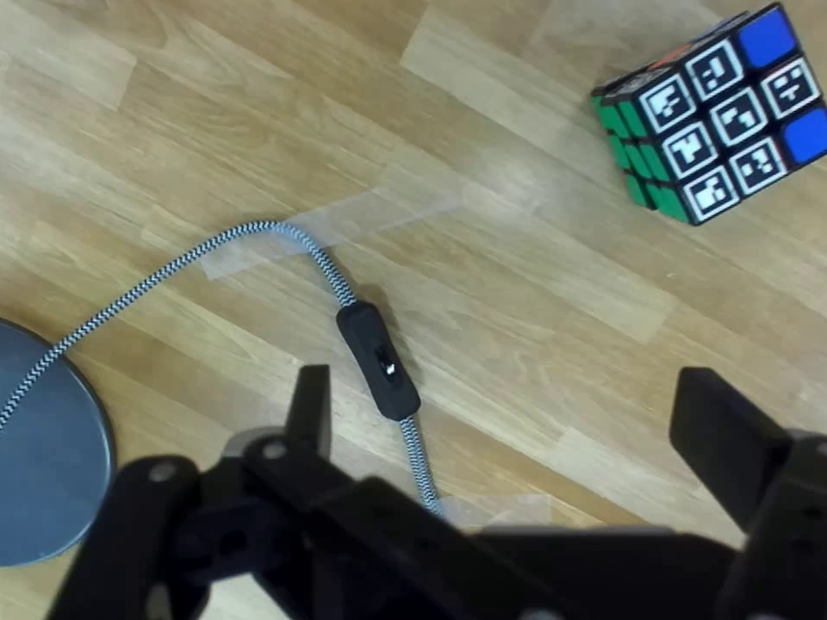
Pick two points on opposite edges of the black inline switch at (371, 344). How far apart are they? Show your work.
Actual span ≈ 5.9 cm
Endpoints: (351, 304), (407, 417)
Span in the image = sqrt((407 - 351)^2 + (417 - 304)^2) = 126 px
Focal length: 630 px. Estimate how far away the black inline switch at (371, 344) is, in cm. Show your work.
Depth = focal length * actual span / span in the image = 630 * 5.9 / 126 = 29.5 cm
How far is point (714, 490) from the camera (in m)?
0.142
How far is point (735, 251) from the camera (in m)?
0.282
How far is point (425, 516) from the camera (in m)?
0.090
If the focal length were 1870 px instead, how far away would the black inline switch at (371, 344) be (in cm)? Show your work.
Depth = focal length * actual span / span in the image = 1870 * 5.9 / 126 = 87.6 cm
